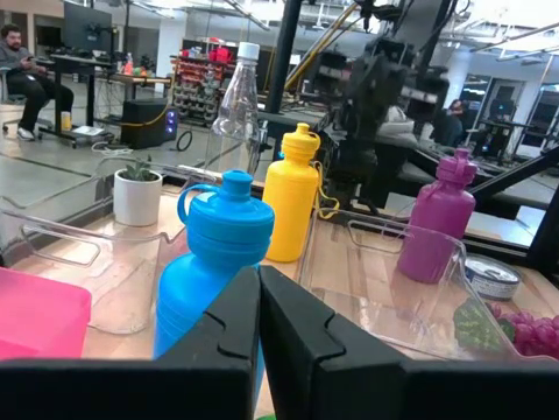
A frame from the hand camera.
Would the hand remain short of the blue bottle following a 10cm forward move along its axis?
Answer: no
How far left or right should I steer the arm to line up with the blue bottle?
Answer: Estimate: 0.9cm left.
